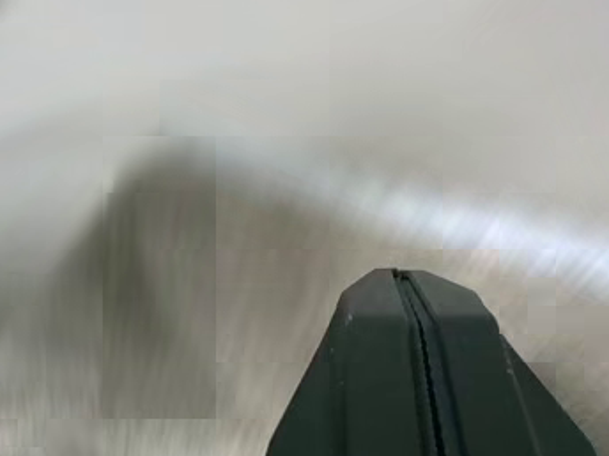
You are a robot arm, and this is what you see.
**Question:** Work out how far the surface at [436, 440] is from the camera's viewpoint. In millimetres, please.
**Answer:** Approximately 65 mm.

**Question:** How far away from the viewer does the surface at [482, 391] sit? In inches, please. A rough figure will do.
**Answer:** Roughly 3 in.

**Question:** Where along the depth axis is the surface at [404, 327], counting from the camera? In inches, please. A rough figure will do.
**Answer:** Around 3 in.

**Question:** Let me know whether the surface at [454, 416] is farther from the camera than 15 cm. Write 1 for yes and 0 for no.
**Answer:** 0

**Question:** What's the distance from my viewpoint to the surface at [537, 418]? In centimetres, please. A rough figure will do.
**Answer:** It's roughly 7 cm from the lens.

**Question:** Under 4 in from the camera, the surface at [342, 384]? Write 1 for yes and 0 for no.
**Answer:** 1

